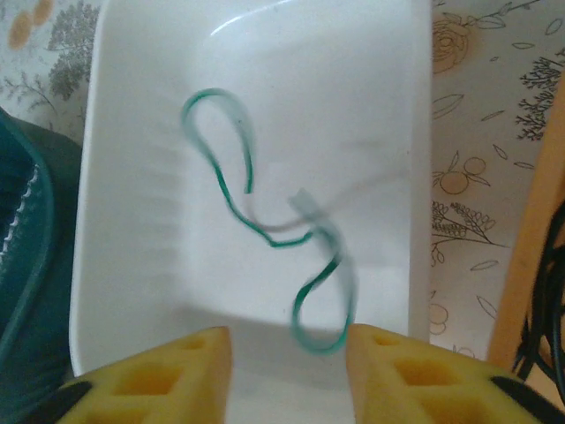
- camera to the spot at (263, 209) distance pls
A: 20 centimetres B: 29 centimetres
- A
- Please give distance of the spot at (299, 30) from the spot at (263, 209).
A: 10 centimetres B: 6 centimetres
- A
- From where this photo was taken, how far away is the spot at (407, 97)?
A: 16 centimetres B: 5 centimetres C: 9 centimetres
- A
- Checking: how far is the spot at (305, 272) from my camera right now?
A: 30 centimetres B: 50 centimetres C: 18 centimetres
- C
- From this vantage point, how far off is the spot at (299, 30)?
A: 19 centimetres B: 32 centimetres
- A
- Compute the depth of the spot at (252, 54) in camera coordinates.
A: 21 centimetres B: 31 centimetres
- A
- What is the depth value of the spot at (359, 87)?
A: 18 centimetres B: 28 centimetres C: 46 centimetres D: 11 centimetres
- A
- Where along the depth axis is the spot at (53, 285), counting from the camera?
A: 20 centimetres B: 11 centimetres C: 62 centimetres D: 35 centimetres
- A
